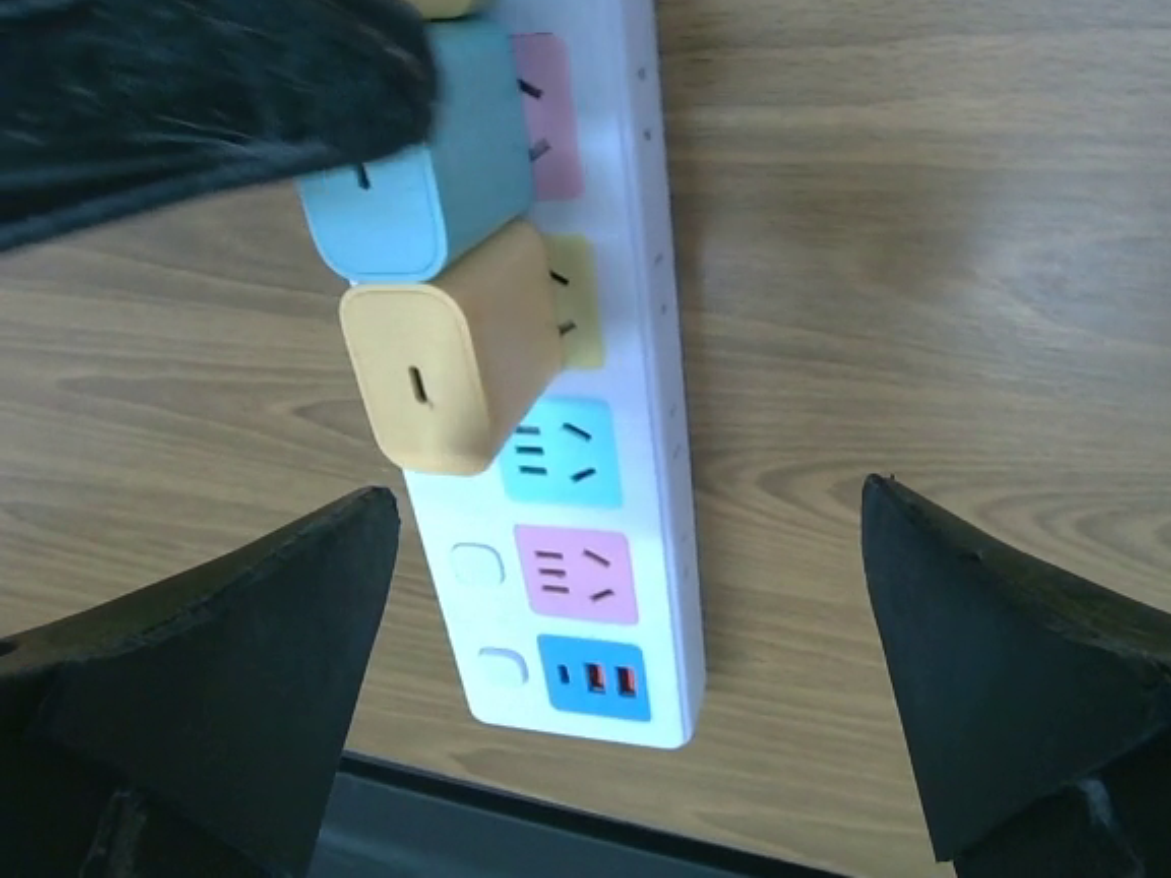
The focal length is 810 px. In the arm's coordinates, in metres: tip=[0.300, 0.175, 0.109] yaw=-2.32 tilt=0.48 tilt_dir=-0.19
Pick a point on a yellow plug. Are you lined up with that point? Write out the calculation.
Yellow plug: at (454, 354)
Going straight down, the gripper lands at: (713, 338)
Gap right in the image: about -0.035 m
Gap up in the image: about 0.024 m
Image right, in the arm's axes = (cos(yaw), sin(yaw)) = (cos(-2.32), sin(-2.32)) = (-0.681, -0.732)
Image up, in the arm's axes = (-sin(yaw), cos(yaw)) = (0.732, -0.681)
Move = gap right * image right + gap up * image up = -0.035 * (-0.681, -0.732) + 0.024 * (0.732, -0.681) = (0.041, 0.009) m
Target = tip + move = (0.300, 0.175) + (0.041, 0.009) = (0.341, 0.184) m
Distance to move = sqrt(0.041^2 + 0.009^2) = 0.042 m
Lined up (within 0.02 m)? 0.042 >= 0.02, so no
